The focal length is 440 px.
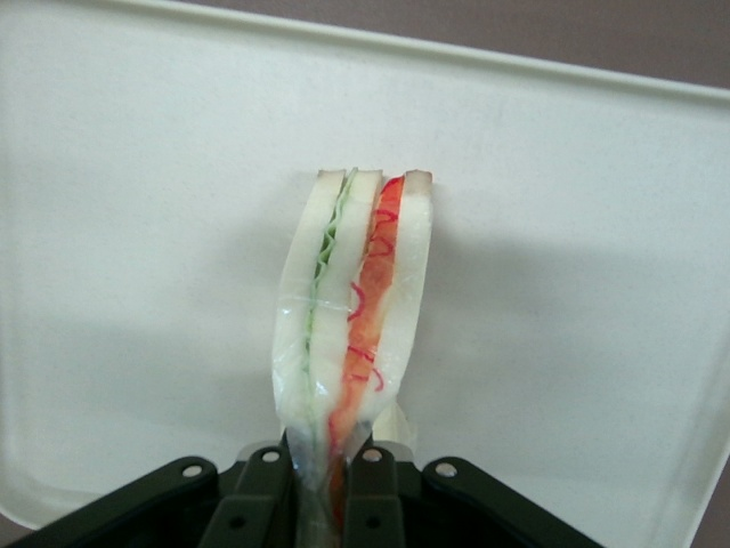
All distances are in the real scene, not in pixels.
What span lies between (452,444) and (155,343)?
0.526 ft

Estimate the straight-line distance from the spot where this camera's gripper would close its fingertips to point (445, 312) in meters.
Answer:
0.078

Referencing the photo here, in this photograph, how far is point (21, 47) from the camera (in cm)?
18.5

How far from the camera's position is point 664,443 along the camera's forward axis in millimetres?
229

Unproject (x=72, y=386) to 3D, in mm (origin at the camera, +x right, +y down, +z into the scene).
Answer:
(-153, 55, 228)

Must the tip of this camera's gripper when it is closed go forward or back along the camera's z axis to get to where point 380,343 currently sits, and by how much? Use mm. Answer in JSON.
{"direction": "back", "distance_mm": 29}

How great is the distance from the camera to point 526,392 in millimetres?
223

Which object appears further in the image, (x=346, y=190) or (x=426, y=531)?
(x=346, y=190)

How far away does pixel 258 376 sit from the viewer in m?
0.224

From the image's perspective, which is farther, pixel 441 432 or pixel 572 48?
pixel 441 432

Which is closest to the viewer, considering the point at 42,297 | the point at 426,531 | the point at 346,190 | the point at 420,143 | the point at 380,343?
the point at 426,531

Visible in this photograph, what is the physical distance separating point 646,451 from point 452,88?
208mm

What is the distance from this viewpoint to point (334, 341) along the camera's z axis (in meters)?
0.131

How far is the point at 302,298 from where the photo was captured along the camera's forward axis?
0.137 m

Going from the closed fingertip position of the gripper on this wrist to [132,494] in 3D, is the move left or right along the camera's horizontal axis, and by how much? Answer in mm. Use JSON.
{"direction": "left", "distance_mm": 42}

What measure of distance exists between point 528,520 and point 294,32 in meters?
0.188

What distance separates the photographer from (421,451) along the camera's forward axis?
0.765 feet

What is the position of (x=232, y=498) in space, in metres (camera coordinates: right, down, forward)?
(-0.029, 0.047, 0.094)

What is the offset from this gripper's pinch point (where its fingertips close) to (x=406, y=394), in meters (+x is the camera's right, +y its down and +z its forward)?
(0.032, 0.006, 0.061)

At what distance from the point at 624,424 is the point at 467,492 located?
16.9 cm

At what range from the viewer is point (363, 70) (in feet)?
0.609

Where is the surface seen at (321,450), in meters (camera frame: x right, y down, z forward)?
(-0.013, 0.048, 0.124)

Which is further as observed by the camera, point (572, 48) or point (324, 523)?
point (572, 48)

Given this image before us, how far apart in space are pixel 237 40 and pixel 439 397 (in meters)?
0.188

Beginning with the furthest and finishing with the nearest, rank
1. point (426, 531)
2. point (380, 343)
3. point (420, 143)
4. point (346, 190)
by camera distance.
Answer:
point (420, 143) → point (346, 190) → point (380, 343) → point (426, 531)

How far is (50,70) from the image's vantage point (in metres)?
0.188

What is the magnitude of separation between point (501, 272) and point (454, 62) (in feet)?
0.308
